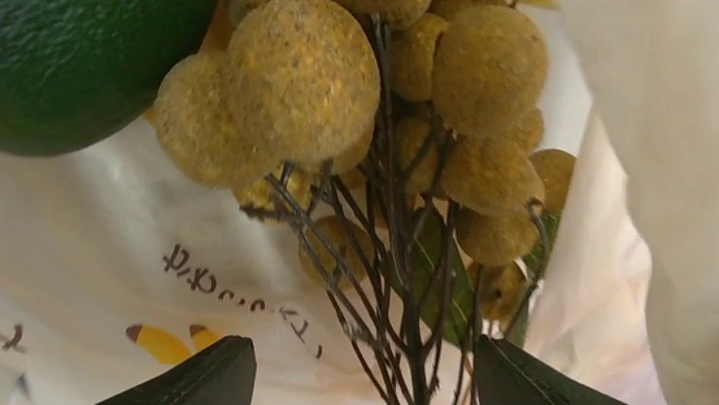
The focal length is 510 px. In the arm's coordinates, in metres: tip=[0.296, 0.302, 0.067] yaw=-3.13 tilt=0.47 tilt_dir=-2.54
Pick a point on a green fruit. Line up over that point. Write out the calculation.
Green fruit: at (65, 48)
Going straight down, the gripper lands at: (298, 245)
Offset right in the image ≈ -0.052 m
Offset up in the image ≈ 0.082 m
Image right, in the arm's axes = (cos(yaw), sin(yaw)) = (cos(-3.13), sin(-3.13)) = (-1.000, -0.012)
Image up, in the arm's axes = (-sin(yaw), cos(yaw)) = (0.012, -1.000)
Move = offset right × image right + offset up × image up = -0.052 × (-1.000, -0.012) + 0.082 × (0.012, -1.000) = (0.053, -0.081) m
Target = tip + move = (0.296, 0.302) + (0.053, -0.081) = (0.349, 0.221) m
Length of the move = √(0.053² + (-0.081)²) = 0.097 m
Already lined up (within 0.02 m)? 0.097 ≥ 0.02, so no
